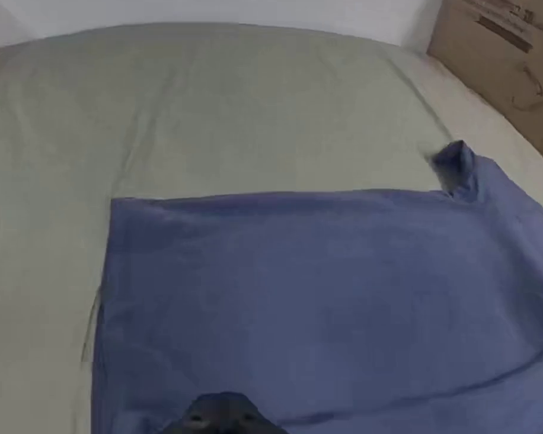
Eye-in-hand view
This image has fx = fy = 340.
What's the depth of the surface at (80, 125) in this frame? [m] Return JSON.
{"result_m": 0.406}
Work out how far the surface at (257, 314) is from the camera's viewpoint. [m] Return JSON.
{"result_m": 0.255}
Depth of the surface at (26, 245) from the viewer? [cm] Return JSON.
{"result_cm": 26.0}
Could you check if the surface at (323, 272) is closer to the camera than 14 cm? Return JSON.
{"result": false}
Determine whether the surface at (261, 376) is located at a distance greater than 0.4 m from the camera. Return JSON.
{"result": false}
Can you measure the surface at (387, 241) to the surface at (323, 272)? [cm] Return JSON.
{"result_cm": 8.7}
